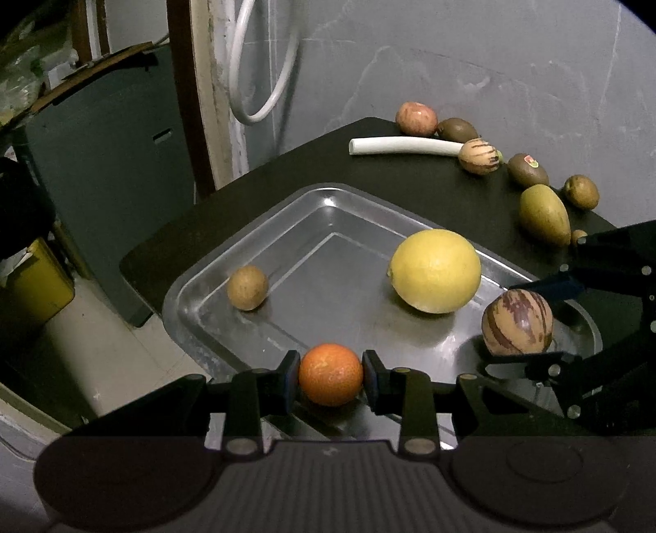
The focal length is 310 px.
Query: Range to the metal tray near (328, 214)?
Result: 28 centimetres
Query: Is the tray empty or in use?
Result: It is in use, with several round fruits on it.
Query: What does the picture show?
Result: Black robot grippers reach over a metal tray holding several round fruits, with more produce on the dark countertop behind it.
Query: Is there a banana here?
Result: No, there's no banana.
